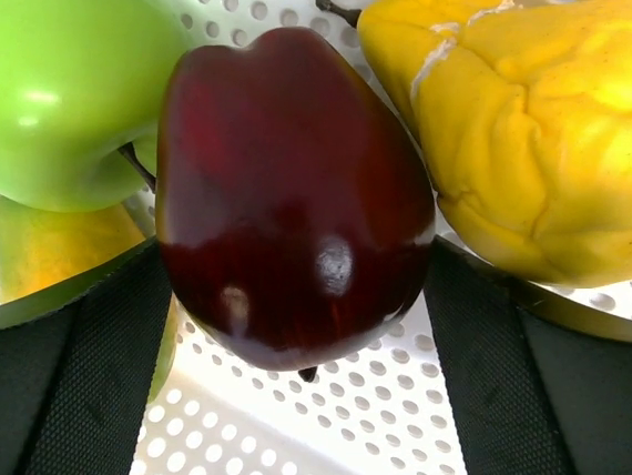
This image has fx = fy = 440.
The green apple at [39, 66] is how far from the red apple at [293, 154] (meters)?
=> 0.071 metres
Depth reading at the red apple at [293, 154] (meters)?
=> 0.095 metres
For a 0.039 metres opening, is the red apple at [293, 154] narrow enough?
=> nope
